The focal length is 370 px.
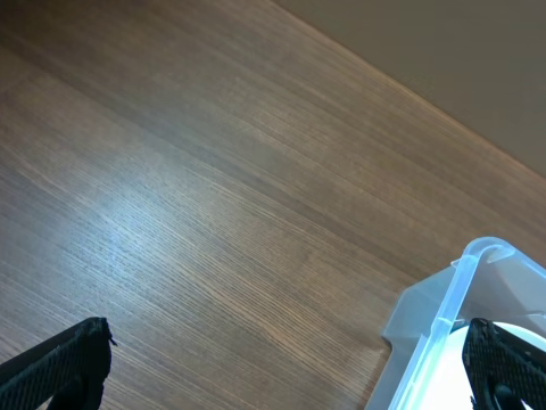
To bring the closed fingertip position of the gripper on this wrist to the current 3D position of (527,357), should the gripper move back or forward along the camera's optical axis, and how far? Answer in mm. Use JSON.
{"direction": "back", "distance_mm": 26}

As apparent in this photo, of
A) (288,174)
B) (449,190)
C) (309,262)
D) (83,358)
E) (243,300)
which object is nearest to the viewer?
(83,358)

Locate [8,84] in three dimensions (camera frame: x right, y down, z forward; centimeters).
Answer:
(-28.3, -12.9, 40.7)

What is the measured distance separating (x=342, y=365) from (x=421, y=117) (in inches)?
12.93

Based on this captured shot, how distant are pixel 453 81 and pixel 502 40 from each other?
78 millimetres

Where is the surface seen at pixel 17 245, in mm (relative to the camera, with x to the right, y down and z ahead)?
(-237, 38, 352)

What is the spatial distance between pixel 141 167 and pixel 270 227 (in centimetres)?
15.0

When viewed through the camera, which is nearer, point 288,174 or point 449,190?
point 288,174

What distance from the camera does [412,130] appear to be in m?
0.48

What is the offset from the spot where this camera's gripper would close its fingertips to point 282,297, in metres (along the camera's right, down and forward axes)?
(0.006, 0.060, 0.278)

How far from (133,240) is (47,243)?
7.7cm

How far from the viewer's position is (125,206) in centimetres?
38.1

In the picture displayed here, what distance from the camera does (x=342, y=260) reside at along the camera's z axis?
1.305 ft

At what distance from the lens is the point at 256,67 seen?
1.540 feet

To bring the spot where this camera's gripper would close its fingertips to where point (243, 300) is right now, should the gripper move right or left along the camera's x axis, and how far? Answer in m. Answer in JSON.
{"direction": "left", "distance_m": 0.032}

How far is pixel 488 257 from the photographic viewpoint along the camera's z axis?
29.4 centimetres

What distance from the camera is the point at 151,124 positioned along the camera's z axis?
418 mm

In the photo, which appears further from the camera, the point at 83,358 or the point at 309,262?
the point at 309,262

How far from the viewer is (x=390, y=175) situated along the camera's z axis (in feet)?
1.46

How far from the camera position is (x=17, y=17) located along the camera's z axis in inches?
17.26

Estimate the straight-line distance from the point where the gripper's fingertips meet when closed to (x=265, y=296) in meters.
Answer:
0.28

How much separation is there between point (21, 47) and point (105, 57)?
0.09m

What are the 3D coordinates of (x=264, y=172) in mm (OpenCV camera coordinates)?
(-9, -37, 420)

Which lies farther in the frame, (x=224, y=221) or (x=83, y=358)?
(x=224, y=221)

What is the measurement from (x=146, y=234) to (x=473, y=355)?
1.102 ft

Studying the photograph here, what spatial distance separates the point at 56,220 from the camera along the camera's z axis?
36.5 cm

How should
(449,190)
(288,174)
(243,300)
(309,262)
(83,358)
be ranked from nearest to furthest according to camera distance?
(83,358) < (243,300) < (309,262) < (288,174) < (449,190)
